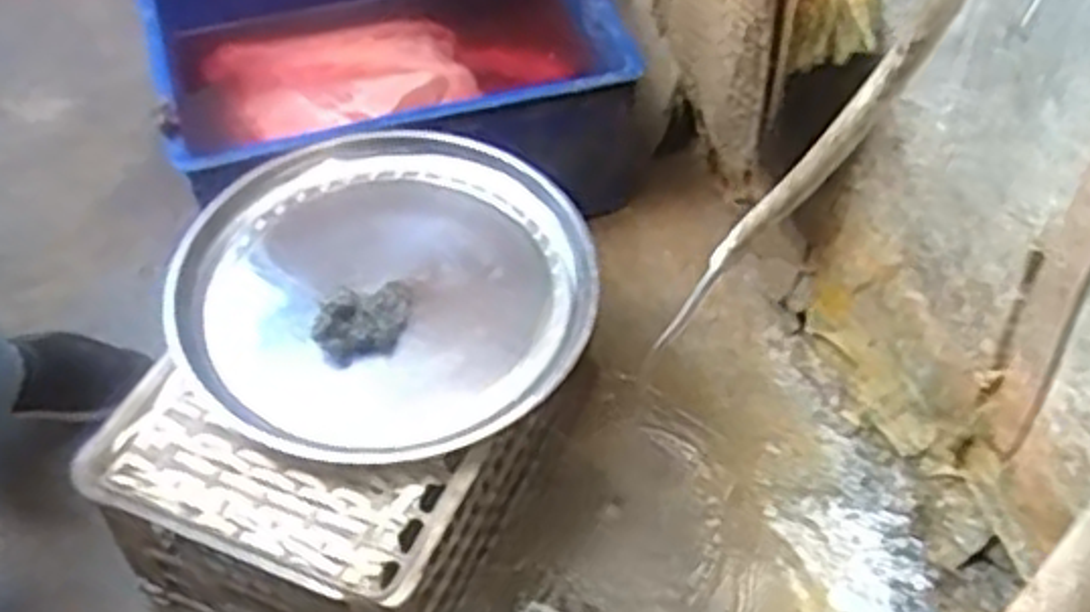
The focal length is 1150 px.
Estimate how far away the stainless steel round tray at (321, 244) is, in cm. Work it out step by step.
Opposite edges: (162, 296), (600, 296)
Physical span ≈ 41.3 cm
Apparent span = 600 − 162 = 438 px
Distance = focal length × physical span / apparent span = 1150 × 41.3 / 438 = 108.4 cm
